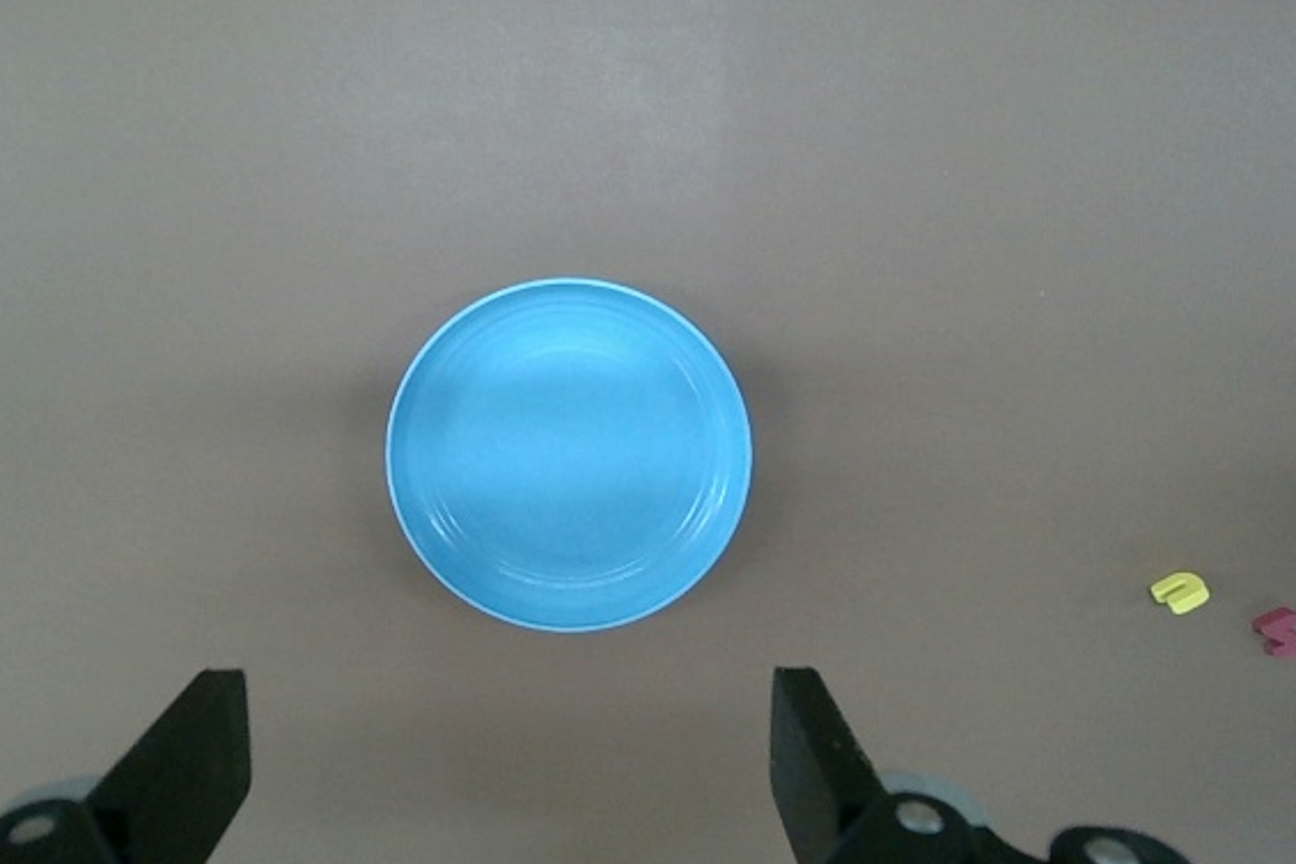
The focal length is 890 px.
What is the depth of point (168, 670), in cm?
52.8
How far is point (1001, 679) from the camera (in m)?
0.53
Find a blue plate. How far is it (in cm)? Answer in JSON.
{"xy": [570, 432], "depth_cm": 50.1}
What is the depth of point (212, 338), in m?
0.50
